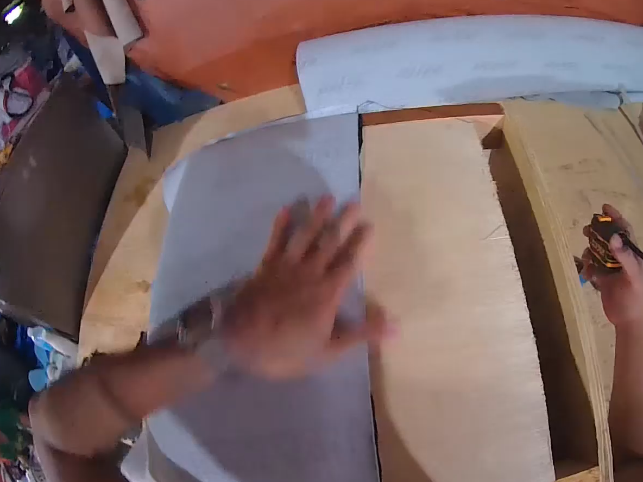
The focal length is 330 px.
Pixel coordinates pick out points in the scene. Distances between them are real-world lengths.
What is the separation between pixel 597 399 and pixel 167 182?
509 millimetres

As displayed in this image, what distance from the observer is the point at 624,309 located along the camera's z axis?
248 millimetres

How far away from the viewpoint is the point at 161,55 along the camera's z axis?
100.1cm

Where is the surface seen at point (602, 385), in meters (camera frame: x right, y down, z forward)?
(0.203, 0.116, 0.167)

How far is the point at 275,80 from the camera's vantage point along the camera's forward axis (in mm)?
1083

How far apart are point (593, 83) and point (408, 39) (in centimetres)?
60.9

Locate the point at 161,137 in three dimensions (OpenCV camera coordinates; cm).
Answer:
(-70.0, -41.8, 124.8)

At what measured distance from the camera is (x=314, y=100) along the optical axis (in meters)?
0.910

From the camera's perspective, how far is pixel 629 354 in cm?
24.4

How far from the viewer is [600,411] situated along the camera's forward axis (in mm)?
160

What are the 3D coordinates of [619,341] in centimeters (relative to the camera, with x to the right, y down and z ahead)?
(34.2, 12.9, 26.3)

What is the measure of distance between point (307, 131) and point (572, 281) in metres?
0.298

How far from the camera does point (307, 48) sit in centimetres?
83.7

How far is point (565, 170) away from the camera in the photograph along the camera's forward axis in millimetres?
680

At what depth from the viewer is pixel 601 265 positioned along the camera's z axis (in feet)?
0.922

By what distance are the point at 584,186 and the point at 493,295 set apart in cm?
67.6

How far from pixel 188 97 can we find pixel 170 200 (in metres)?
1.005
